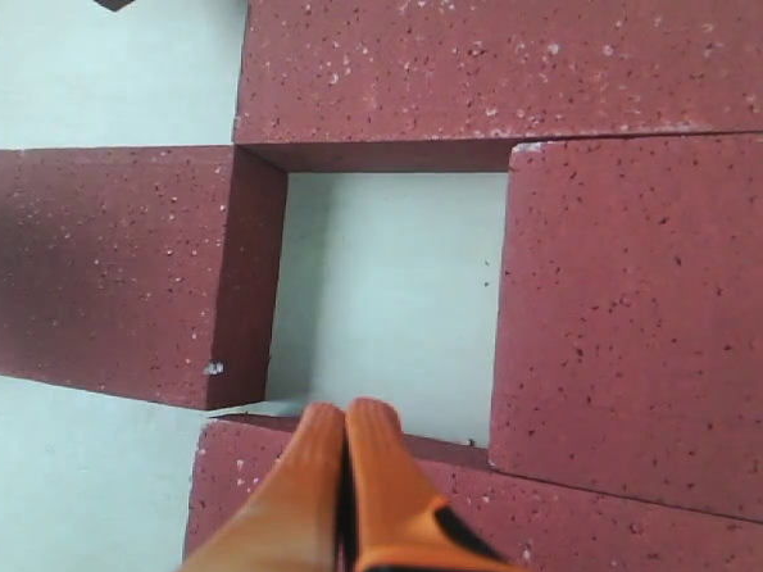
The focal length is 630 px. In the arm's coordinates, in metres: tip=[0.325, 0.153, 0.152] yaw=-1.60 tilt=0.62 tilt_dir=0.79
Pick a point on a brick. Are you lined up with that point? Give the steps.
Brick: at (105, 269)
Going straight down, the gripper lands at: (496, 390)
Error right in the picture ~ -0.188 m
Error up in the picture ~ 0.045 m
Picture right, in the arm's axes = (cos(yaw), sin(yaw)) = (cos(-1.60), sin(-1.60)) = (-0.029, -1.000)
Picture up, in the arm's axes = (-sin(yaw), cos(yaw)) = (1.000, -0.029)
Move = error right * picture right + error up * picture up = -0.188 * (-0.029, -1.000) + 0.045 * (1.000, -0.029) = (0.050, 0.187) m
Target = tip + move = (0.325, 0.153) + (0.050, 0.187) = (0.375, 0.340) m
Distance to move = sqrt(0.050**2 + 0.187**2) = 0.194 m
Lined up (within 0.02 m)? 0.194 >= 0.02, so no
